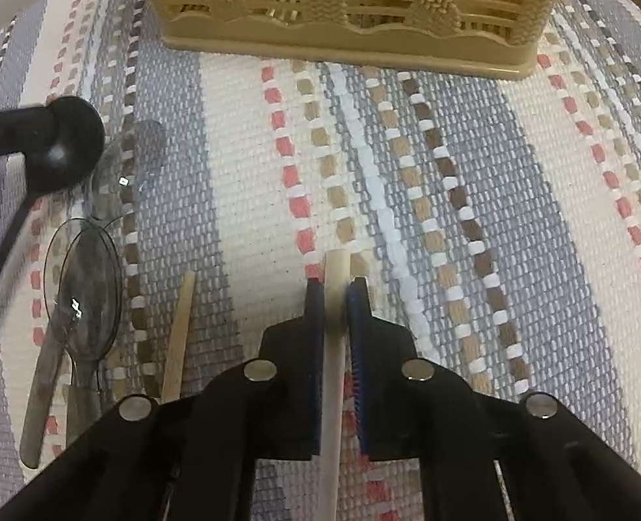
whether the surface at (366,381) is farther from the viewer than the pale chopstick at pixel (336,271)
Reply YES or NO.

NO.

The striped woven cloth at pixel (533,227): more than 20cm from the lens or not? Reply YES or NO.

NO.

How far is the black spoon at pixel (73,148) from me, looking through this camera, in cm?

From the viewpoint of this photo, the black spoon at pixel (73,148) is 13.9cm away.

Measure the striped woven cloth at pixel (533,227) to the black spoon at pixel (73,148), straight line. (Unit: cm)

A straight line from the striped woven cloth at pixel (533,227) to the black spoon at pixel (73,148) would be 18.4cm long.

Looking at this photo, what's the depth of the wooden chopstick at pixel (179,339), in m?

In camera coordinates, the wooden chopstick at pixel (179,339) has a depth of 0.134m.

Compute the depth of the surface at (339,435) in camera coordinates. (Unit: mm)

The surface at (339,435) has a depth from the camera of 122mm.

